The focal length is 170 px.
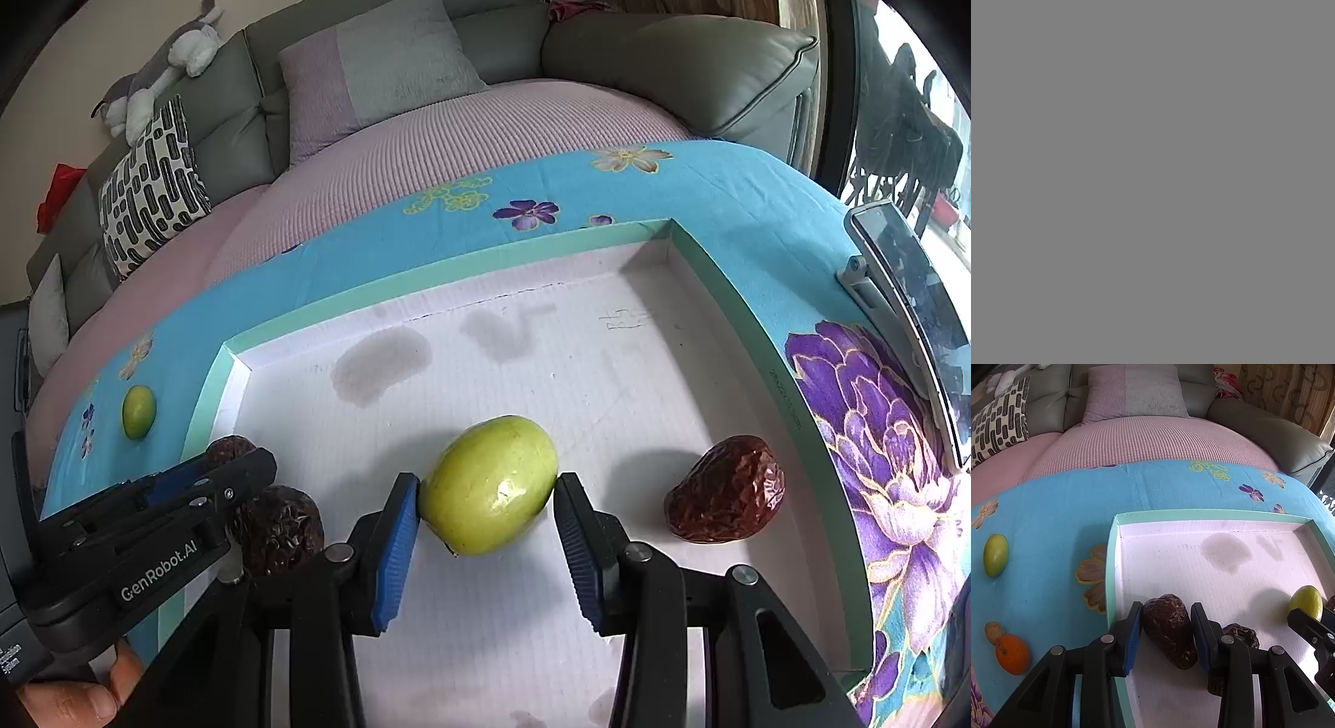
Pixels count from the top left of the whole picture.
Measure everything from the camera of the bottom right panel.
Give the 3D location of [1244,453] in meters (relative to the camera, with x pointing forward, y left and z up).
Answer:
(0.362, -0.235, 0.253)

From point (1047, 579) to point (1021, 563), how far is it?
47mm

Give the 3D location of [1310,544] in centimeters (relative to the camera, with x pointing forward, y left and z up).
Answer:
(18.3, -24.3, 1.0)

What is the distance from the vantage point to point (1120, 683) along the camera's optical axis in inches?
2.96

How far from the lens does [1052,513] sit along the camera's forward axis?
0.19 metres

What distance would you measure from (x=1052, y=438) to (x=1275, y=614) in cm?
85.7

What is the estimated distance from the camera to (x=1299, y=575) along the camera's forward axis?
0.496 feet

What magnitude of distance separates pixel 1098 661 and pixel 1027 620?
0.359 ft

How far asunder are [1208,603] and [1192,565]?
0.126ft

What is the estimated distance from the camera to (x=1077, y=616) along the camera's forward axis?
4.85 inches

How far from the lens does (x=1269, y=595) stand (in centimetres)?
13.6

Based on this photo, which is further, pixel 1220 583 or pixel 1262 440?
pixel 1262 440

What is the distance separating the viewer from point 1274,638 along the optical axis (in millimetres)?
110

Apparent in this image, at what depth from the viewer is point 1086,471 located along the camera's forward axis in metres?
0.25

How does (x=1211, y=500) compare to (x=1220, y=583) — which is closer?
(x=1220, y=583)

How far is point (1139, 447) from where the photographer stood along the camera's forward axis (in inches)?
12.61

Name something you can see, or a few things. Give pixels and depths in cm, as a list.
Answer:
- tray (1109, 577): 11.4 cm

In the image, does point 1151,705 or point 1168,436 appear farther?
point 1168,436
